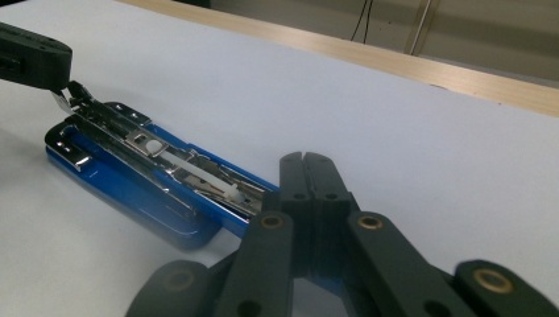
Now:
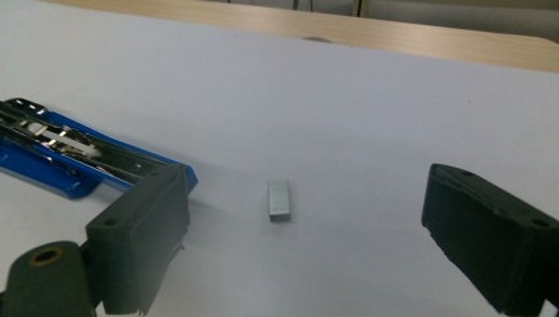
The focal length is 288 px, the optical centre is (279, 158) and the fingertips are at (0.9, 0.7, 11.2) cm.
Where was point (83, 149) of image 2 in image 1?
[224, 189]
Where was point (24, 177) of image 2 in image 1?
[119, 205]
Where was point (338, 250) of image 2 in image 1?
out of view
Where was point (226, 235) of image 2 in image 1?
out of view
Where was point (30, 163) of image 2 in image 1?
[131, 188]
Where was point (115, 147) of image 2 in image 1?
[263, 190]
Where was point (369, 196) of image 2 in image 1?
out of view
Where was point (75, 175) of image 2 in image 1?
[195, 217]
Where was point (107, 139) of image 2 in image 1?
[253, 178]
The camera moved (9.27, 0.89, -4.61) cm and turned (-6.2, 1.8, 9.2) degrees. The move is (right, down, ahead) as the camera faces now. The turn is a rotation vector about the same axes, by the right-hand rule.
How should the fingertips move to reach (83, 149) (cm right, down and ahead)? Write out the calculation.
Same point in image 1: (224, 189)
Lens distortion: small
With the camera's turn undone = (224, 189) rotated by (6.2, -1.8, -9.2) degrees = (218, 167)
Parallax in x = 218 - 83 = 135 px
Pixels from centre = 218 - 279 = -61 px
Depth = (focal length * move right - pixels from centre * move ahead) / parallax = (288 * 9.27 - (-61) * (-4.61)) / 135 = (2669.76 - 281.21) / 135 = 2388.55 / 135 = 17.7 cm
Right of the camera = (x - centre x) * depth / focal length = (83 - 279) * 17.7 / 288 = -12.0 cm
Down from the camera = (y - centre y) * depth / focal length = (149 - 158) * 17.7 / 288 = -0.6 cm
Offset = (right, down, depth) - fingertips = (-12.0, -0.6, 17.7) - (0.9, 0.7, 11.2) = (-12.9, -1.3, 6.5) cm
Between the fingers? no
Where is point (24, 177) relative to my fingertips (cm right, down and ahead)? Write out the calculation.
Same point in image 1: (119, 205)
Lens distortion: small
With the camera's turn undone = (119, 205) rotated by (6.2, -1.8, -9.2) degrees = (117, 200)
Parallax in x = 117 - 24 = 93 px
Pixels from centre = 117 - 279 = -162 px
Depth = (focal length * move right - pixels from centre * move ahead) / parallax = (288 * 9.27 - (-162) * (-4.61)) / 93 = (2669.76 - 746.82) / 93 = 1922.94 / 93 = 20.7 cm
Right of the camera ≈ -18.5 cm
Down from the camera ≈ 1.4 cm
Offset = (right, down, depth) - fingertips = (-18.5, 1.4, 20.7) - (0.9, 0.7, 11.2) = (-19.4, 0.7, 9.5) cm
Between the fingers? no
